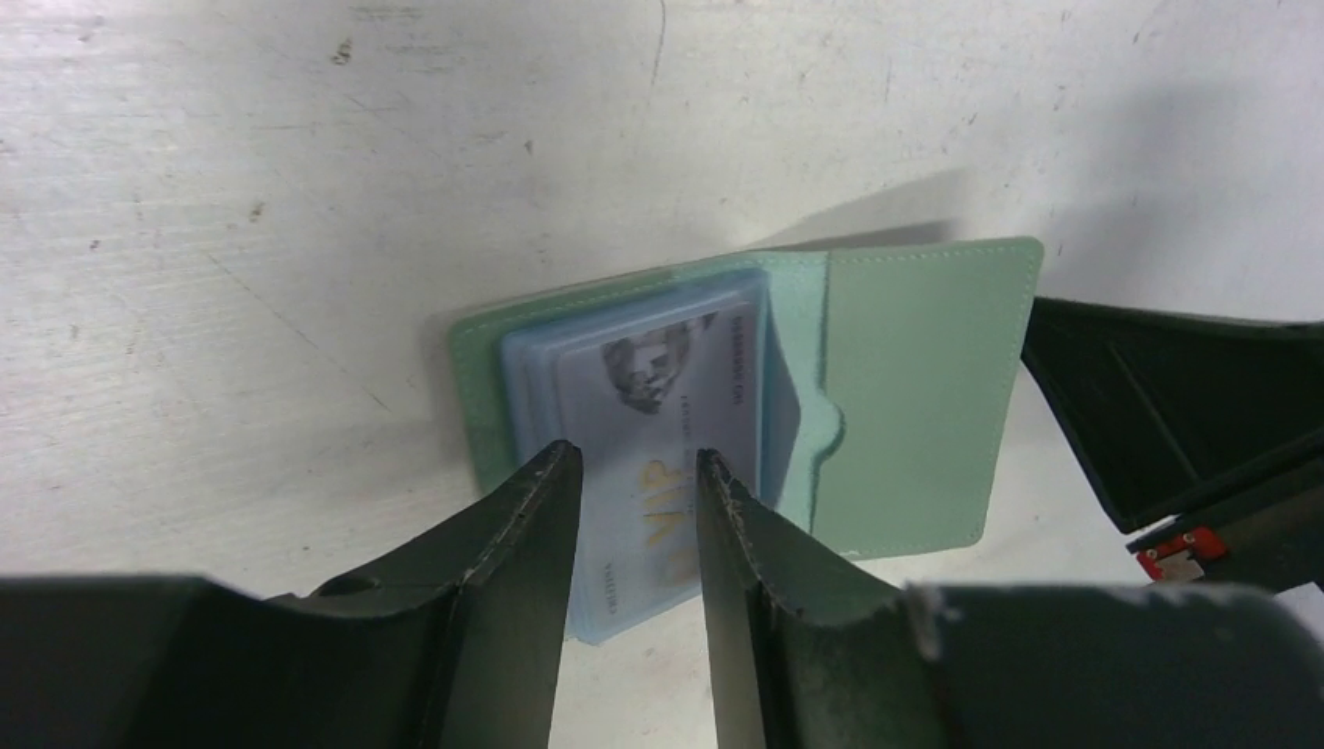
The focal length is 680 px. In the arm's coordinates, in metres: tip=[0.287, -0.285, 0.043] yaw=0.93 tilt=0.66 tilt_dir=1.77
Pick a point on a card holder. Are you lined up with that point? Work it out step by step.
Card holder: at (893, 334)
Where the gripper would land, going straight down: (606, 429)
Error right in the image: about 0.081 m
Error up in the image: about 0.015 m
Image right, in the arm's axes = (cos(yaw), sin(yaw)) = (cos(0.93), sin(0.93)) = (0.598, 0.802)
Image up, in the arm's axes = (-sin(yaw), cos(yaw)) = (-0.802, 0.598)
Move = error right * image right + error up * image up = 0.081 * (0.598, 0.802) + 0.015 * (-0.802, 0.598) = (0.036, 0.074) m
Target = tip + move = (0.287, -0.285) + (0.036, 0.074) = (0.323, -0.211) m
Length of the move = sqrt(0.036^2 + 0.074^2) = 0.082 m
Lined up (within 0.02 m)? 0.082 >= 0.02, so no
